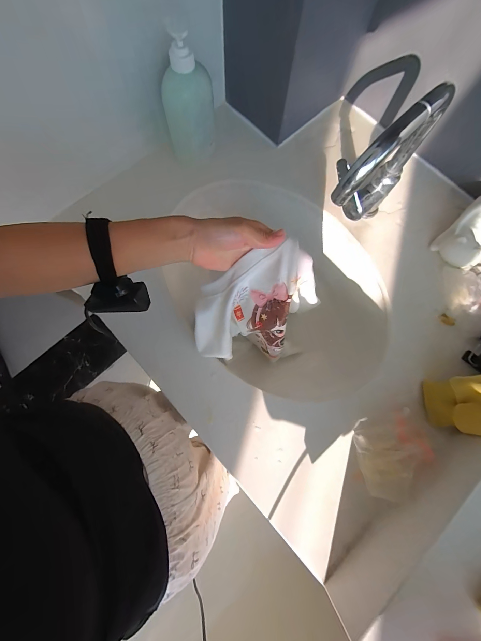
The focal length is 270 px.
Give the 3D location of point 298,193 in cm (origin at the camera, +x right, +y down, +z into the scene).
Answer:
(12.0, -26.3, 55.4)

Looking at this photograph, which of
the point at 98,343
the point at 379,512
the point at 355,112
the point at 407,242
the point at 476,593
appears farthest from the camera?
the point at 98,343

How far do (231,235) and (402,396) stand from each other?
38.5 centimetres

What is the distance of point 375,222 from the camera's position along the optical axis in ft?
1.743

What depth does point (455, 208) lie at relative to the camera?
21.32 inches

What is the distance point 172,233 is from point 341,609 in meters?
0.508

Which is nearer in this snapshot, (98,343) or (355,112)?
(355,112)

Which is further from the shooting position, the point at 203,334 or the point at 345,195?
the point at 203,334

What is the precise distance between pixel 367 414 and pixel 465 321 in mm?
251

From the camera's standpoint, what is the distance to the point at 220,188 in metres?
0.551

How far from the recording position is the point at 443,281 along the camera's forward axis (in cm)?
49.8

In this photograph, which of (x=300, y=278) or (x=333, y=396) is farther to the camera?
(x=333, y=396)

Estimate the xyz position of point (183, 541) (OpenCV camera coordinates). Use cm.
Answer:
(-7.1, 27.6, 33.4)

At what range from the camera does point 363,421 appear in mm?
434

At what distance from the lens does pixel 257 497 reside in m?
0.407

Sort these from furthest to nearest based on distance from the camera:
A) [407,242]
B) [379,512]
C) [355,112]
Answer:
[355,112], [407,242], [379,512]

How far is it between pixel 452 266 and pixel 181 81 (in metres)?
0.562

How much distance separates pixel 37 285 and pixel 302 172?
507 mm

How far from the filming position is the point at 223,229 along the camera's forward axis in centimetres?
29.7

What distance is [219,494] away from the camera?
0.502m

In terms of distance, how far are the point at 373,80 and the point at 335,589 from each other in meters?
0.881

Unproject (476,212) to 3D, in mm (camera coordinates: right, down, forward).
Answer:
(435, -200, 495)

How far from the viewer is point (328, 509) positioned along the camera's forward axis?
0.409 m
